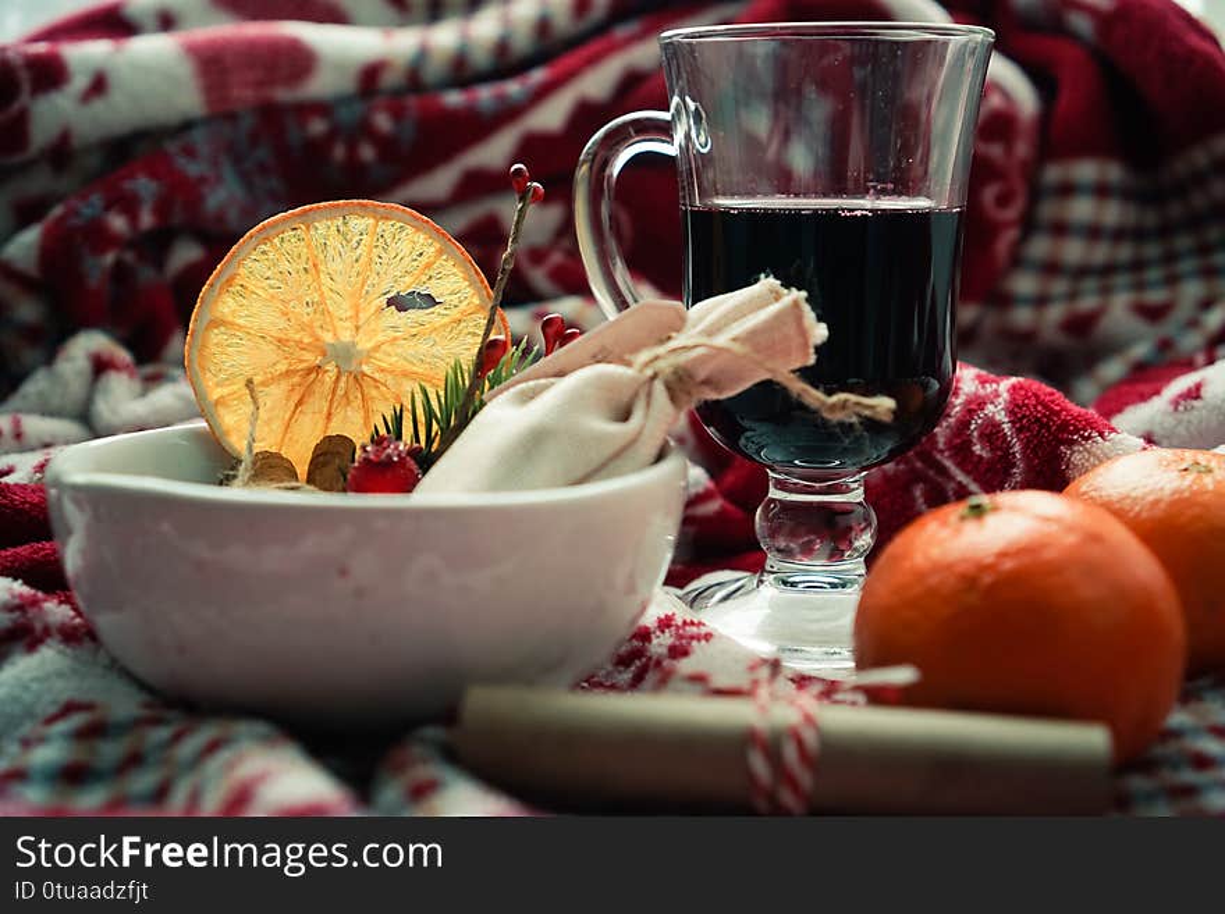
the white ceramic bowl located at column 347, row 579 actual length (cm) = 11.3
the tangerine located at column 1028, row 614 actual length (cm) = 6.3
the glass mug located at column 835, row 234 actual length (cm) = 15.7
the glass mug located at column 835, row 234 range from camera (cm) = 51.5
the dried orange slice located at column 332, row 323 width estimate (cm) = 7.2
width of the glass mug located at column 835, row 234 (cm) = 8.9
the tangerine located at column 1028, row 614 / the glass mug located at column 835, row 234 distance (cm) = 13.3
